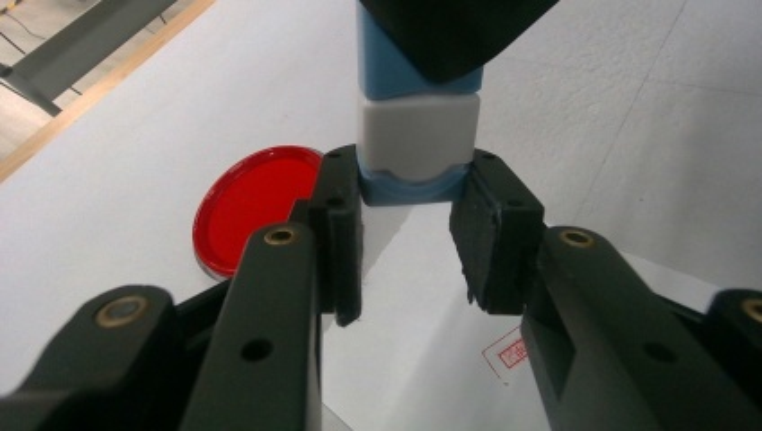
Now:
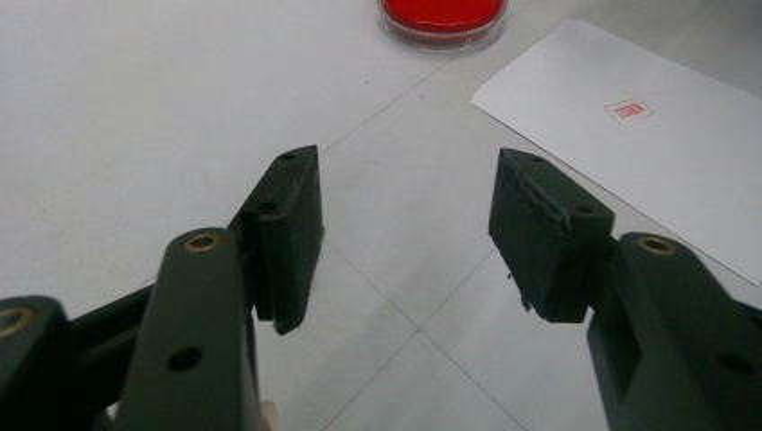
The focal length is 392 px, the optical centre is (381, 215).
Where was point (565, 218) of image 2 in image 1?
on the gripper
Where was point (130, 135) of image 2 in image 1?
out of view
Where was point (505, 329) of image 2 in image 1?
out of view
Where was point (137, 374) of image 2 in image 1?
on the gripper
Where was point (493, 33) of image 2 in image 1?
hidden
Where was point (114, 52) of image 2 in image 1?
out of view
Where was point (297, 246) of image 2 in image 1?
on the gripper
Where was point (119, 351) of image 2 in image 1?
on the gripper
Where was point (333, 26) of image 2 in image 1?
[160, 274]
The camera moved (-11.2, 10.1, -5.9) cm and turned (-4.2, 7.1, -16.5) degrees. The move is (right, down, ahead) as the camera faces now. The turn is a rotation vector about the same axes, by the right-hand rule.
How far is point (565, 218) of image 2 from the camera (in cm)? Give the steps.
Same point in image 1: it moves with the camera, so can't triangulate
Depth by eye ≈ 7.7 cm
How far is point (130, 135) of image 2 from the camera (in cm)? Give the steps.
Same point in image 1: out of view, so can't triangulate
Depth by eye ≈ 20.3 cm
